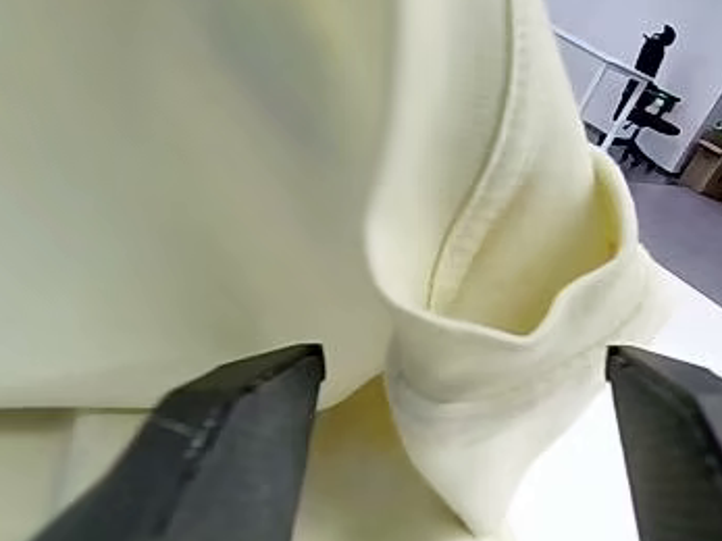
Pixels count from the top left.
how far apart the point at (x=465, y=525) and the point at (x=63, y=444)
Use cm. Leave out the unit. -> 8.1
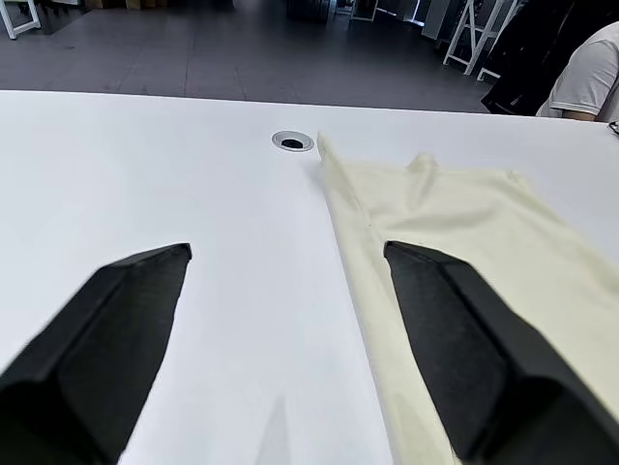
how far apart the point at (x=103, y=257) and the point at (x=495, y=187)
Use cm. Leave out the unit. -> 48.5
